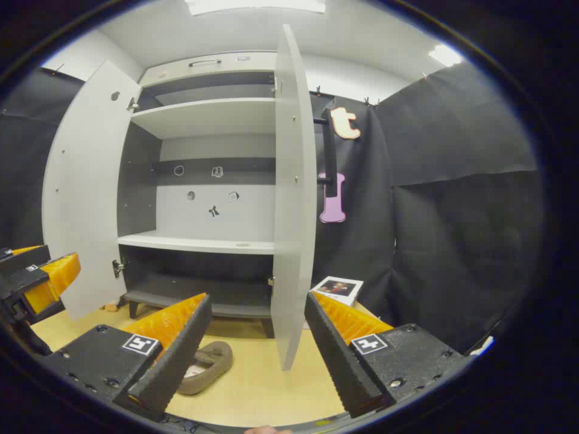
Operator: What's the camera's distance to point x=420, y=194?
1: 60.5 in 2: 33.3 in
Robot: 2: 33.3 in
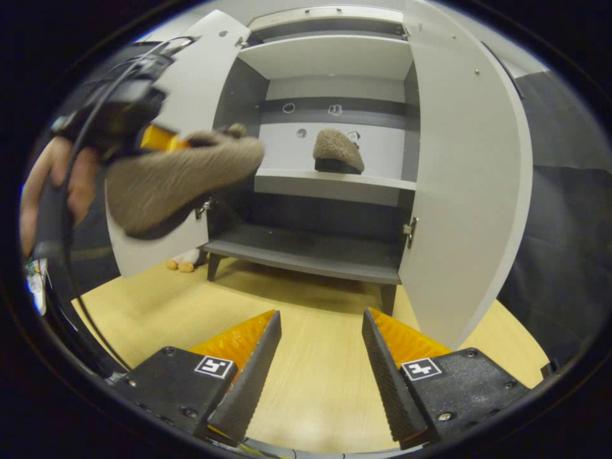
Operator: What's the camera's distance to point x=288, y=371?
1: 9.7 in 2: 15.8 in 3: 25.7 in
Robot: 1: 9.7 in
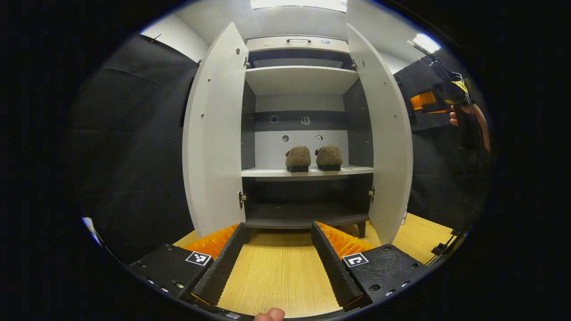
Operator: What's the camera's distance to point x=288, y=104?
1: 29.2 in 2: 15.2 in
Robot: 1: 29.2 in
